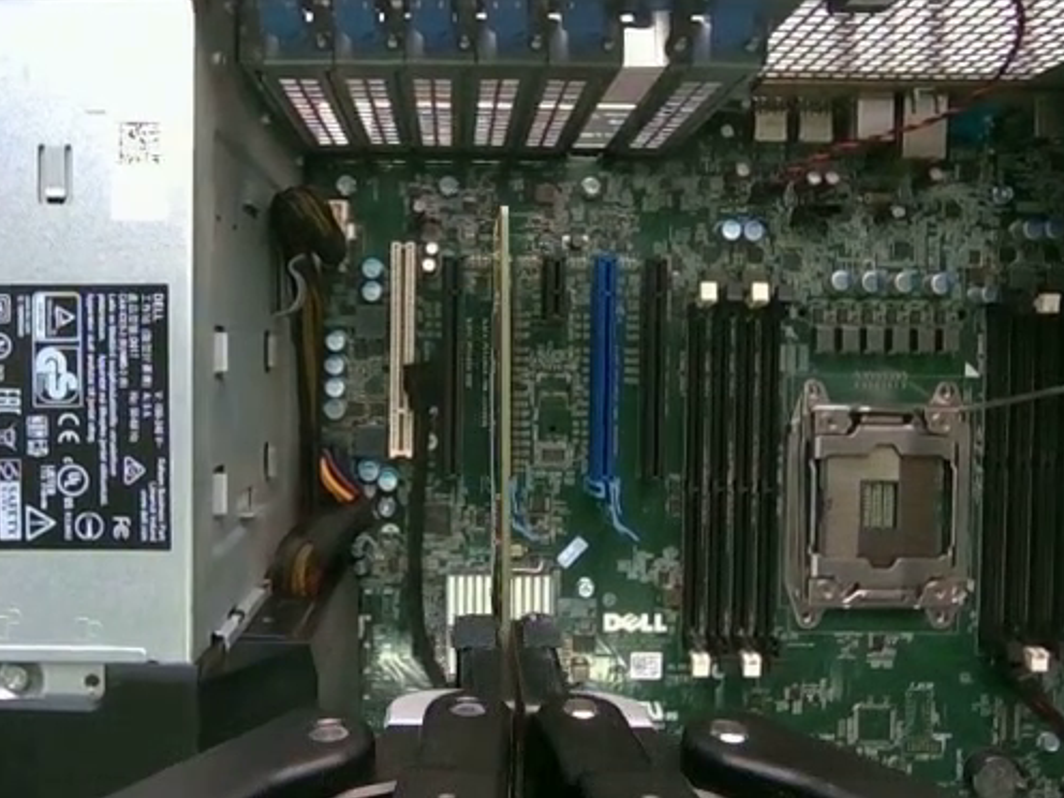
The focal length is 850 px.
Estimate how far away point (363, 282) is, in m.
0.346
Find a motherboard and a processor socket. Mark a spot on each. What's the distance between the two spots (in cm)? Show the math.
Motherboard: pixel (730, 442), depth ~ 34.7 cm
Processor socket: pixel (878, 475), depth ~ 34.6 cm
Difference across the image ~ 6.3 cm
Depth difference = 34.7 - 34.6 = 0.1 cm
Straight-line distance = sqrt(difference across the image**2 + depth difference**2) = sqrt(6.3**2 + 0.1**2) = 6.3 cm
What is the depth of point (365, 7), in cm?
22.4
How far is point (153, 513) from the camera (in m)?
0.204
